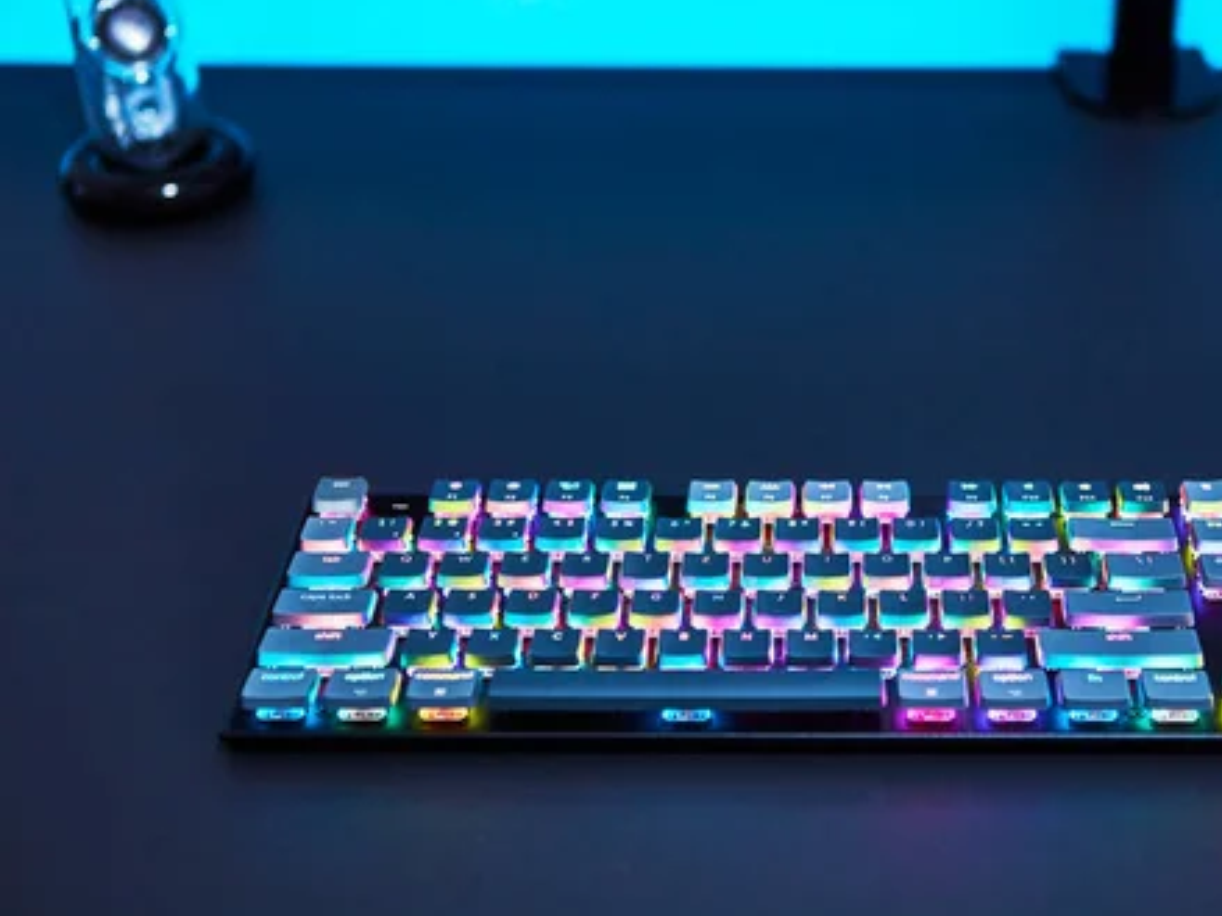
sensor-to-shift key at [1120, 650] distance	0.866 m
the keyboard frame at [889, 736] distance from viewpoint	0.844 m
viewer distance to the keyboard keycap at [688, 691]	0.853 m
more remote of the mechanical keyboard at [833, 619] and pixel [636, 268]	pixel [636, 268]
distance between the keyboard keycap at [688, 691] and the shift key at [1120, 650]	0.133 m
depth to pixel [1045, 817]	0.823 m
